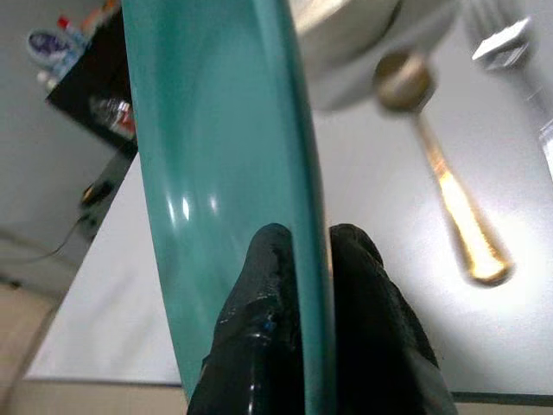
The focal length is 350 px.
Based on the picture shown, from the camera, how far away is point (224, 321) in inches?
2.56

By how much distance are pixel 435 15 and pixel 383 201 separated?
0.495ft

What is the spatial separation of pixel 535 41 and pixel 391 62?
0.255 feet

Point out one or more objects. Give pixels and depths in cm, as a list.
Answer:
- gold metal spoon (446,186): 18.6 cm

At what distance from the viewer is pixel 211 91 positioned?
14.2 cm

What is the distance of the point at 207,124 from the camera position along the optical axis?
0.157 meters

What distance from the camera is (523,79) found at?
0.182 m

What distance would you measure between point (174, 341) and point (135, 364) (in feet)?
0.483

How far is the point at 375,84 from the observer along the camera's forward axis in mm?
243

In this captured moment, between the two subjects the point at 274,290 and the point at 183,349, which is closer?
the point at 274,290

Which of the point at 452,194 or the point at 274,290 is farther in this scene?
the point at 452,194

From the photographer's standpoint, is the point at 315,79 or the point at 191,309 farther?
the point at 315,79

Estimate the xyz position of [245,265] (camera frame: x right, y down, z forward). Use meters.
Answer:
(-0.007, 0.014, 0.077)

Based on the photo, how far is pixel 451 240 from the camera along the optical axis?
0.566ft

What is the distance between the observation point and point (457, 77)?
21.3cm

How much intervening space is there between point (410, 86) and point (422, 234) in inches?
3.83

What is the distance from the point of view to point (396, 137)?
0.224 m

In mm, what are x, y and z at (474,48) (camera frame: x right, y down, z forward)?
(122, -95, 214)
